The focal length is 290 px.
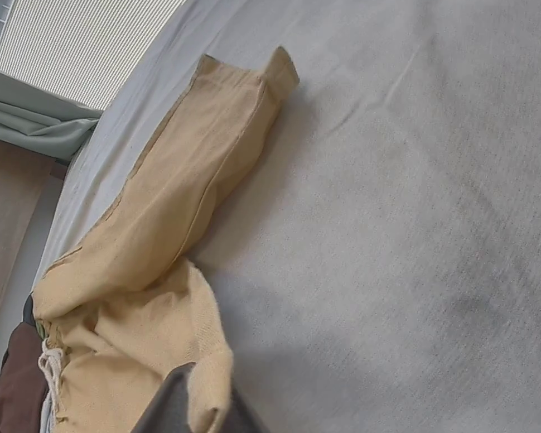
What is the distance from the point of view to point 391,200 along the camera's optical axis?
0.123 m

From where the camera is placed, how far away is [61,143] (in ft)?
3.285

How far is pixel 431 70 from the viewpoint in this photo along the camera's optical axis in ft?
0.415

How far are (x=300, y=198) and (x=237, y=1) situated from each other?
0.379m

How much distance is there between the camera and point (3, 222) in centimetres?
81.9

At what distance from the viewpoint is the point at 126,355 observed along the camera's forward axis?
6.60 inches

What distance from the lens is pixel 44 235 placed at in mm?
934

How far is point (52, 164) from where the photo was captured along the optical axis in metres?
1.109

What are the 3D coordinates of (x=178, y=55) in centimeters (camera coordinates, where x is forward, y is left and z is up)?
(48.5, 16.2, 30.7)

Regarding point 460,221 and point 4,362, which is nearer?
point 460,221

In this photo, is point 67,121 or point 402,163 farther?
point 67,121

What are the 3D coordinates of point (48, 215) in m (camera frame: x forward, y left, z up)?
(0.993, 0.929, 0.003)

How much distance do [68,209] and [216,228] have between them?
763mm

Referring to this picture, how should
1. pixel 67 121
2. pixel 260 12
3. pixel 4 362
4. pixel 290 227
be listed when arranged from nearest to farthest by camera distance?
pixel 290 227 → pixel 260 12 → pixel 4 362 → pixel 67 121

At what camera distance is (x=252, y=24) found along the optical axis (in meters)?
0.297

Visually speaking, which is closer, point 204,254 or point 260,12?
point 204,254

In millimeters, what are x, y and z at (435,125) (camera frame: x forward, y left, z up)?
(119, -72, 38)

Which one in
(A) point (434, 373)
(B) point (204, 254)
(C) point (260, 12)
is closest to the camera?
(A) point (434, 373)

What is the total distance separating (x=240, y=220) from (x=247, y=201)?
0.013m

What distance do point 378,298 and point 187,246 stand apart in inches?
4.58

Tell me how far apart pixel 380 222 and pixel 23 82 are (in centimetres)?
135.5

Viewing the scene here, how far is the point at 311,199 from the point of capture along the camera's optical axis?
152mm

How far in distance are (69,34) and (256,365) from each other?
1371mm
